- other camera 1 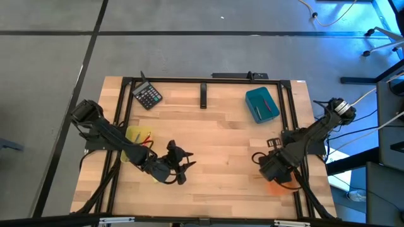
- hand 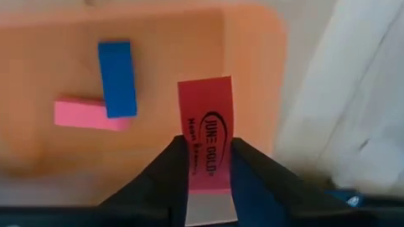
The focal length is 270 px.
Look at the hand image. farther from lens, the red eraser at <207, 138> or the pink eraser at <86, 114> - the pink eraser
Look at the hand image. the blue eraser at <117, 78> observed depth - 6.7 inches
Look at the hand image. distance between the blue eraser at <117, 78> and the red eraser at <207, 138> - 3.8 inches
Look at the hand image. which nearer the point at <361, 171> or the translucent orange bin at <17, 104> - the translucent orange bin at <17, 104>
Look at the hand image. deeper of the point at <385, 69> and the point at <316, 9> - the point at <385, 69>
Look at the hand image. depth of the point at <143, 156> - 8.5 inches
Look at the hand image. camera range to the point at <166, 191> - 2.5 inches
